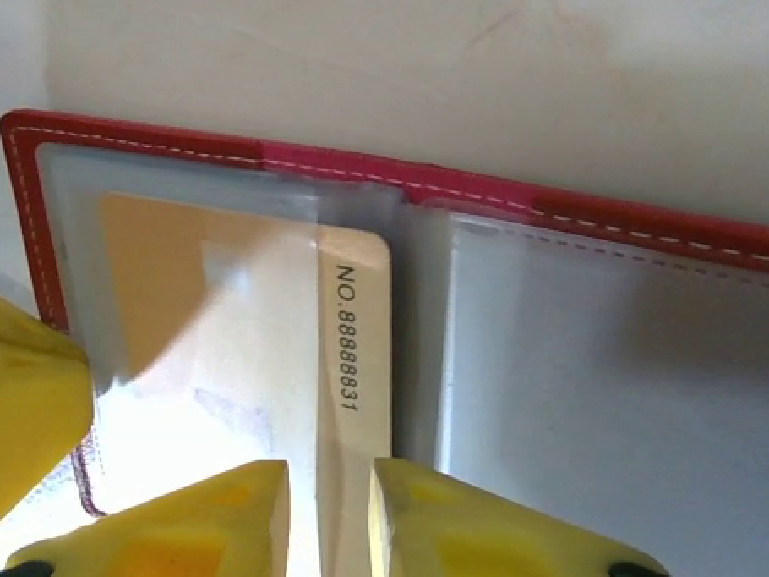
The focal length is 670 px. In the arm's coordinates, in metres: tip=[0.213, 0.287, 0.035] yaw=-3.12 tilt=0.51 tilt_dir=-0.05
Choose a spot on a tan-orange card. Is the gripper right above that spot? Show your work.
Tan-orange card: pixel (350, 324)
Where the gripper would land: (362, 451)
Offset right in the image ≈ -0.002 m
Offset up in the image ≈ 0.021 m
Image right, in the arm's axes = (cos(yaw), sin(yaw)) = (cos(-3.12), sin(-3.12)) = (-1.000, -0.022)
Image up, in the arm's axes = (-sin(yaw), cos(yaw)) = (0.022, -1.000)
Move = offset right × image right + offset up × image up = -0.002 × (-1.000, -0.022) + 0.021 × (0.022, -1.000) = (0.002, -0.021) m
Target = tip + move = (0.213, 0.287) + (0.002, -0.021) = (0.215, 0.266) m
Length of the move = √(0.002² + (-0.021)²) = 0.021 m
Lined up (within 0.02 m)? 0.021 ≥ 0.02, so no
